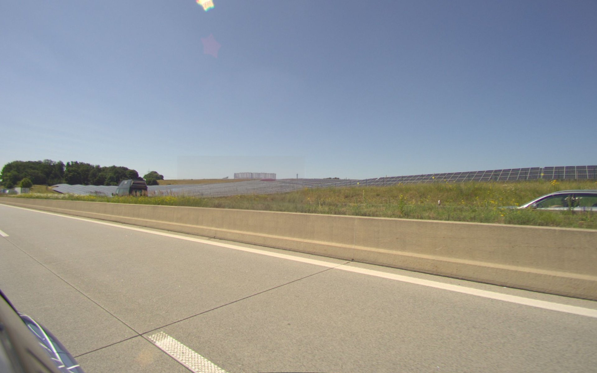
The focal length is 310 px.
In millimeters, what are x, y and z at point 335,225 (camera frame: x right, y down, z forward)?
(909, 862, 6855)

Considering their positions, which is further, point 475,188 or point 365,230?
point 475,188

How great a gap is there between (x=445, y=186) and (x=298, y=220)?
85.0ft

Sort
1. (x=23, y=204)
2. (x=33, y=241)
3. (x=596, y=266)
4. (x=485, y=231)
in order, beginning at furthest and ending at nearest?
1. (x=23, y=204)
2. (x=33, y=241)
3. (x=485, y=231)
4. (x=596, y=266)

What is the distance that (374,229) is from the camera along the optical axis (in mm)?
6200

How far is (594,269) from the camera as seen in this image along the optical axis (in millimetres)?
4091

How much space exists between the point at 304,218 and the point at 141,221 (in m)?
8.97

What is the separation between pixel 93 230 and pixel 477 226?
517 inches

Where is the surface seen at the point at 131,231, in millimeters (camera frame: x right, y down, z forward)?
(-6137, 1700, 11690)

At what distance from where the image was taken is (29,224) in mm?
15054

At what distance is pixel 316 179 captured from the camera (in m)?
26.5

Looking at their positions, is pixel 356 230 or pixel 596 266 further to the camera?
pixel 356 230

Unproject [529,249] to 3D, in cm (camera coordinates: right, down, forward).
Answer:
(347, 91, 456)

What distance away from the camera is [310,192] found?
84.3ft

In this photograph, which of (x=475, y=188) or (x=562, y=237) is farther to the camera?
(x=475, y=188)

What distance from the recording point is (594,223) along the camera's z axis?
4723 mm

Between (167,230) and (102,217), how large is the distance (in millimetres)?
7265

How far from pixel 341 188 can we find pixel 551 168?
28620 millimetres

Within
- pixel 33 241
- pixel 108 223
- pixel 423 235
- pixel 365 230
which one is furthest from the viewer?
pixel 108 223

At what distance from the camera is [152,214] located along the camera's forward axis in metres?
12.7

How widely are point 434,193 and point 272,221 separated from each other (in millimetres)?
25180

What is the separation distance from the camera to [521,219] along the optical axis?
17.3ft

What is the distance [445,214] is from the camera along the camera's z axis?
718 centimetres
